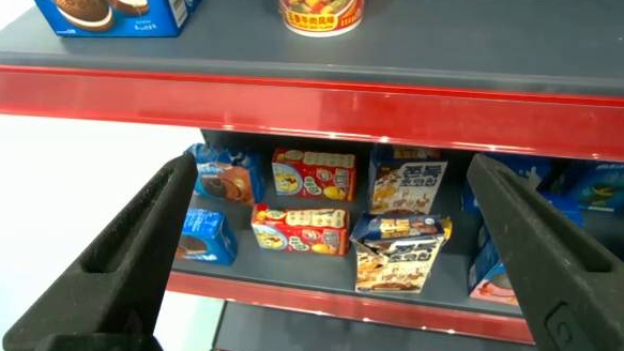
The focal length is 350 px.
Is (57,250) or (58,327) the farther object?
(57,250)

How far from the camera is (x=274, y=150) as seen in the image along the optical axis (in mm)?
638

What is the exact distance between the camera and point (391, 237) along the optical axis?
16.98 inches

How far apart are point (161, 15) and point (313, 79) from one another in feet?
0.42

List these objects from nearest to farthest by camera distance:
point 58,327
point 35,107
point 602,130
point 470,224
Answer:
point 58,327 → point 602,130 → point 35,107 → point 470,224

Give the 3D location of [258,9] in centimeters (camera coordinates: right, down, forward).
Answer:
(-4.5, -14.0, 29.6)

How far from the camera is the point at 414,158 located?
50.1 cm

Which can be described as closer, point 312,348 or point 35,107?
point 35,107

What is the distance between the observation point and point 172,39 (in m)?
0.27

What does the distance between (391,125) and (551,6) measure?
170 millimetres

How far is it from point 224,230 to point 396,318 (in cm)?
30.2

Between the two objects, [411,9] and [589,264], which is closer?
[589,264]

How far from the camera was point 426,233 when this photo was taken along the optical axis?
42.8 centimetres

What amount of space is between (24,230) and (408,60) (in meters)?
1.46

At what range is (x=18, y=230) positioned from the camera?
46.87 inches

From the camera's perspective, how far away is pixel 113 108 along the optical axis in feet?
0.87

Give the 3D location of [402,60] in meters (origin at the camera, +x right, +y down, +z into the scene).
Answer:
(0.061, -0.077, 0.236)

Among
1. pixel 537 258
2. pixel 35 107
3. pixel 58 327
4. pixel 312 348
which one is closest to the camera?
pixel 58 327

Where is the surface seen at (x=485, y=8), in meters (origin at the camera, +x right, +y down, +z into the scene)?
(0.137, -0.132, 0.280)

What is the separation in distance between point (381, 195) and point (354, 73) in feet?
1.16

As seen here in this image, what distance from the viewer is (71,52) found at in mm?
259

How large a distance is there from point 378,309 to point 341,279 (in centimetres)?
7.2

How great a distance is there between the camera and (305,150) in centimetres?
62.5
